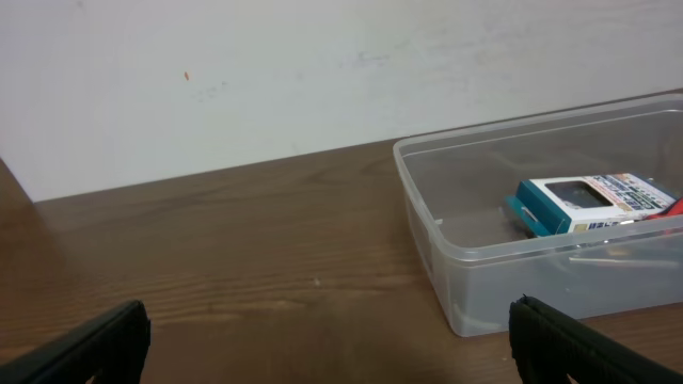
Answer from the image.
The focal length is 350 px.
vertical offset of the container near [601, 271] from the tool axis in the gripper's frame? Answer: Down 7.8 centimetres.
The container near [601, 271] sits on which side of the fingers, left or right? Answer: Right.
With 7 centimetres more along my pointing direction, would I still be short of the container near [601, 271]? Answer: Yes.
